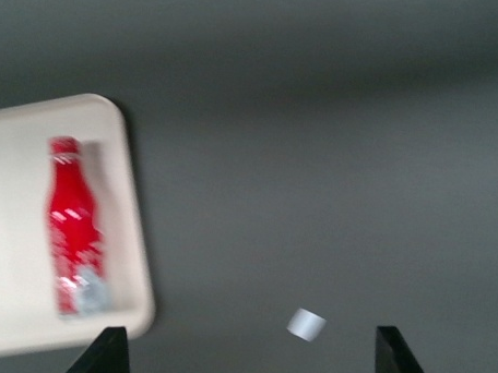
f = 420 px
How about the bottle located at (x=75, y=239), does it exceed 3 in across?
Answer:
No
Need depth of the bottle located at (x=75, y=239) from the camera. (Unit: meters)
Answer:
0.436 m
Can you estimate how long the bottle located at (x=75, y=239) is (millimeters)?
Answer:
195 mm
